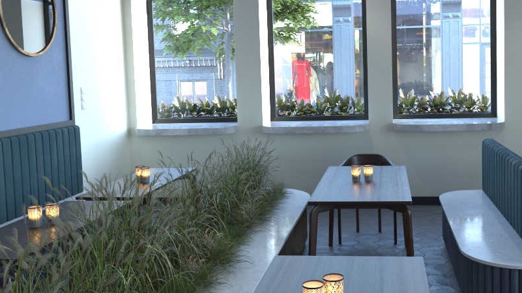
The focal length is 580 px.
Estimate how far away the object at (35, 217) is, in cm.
345.5
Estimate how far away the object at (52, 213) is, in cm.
352.0
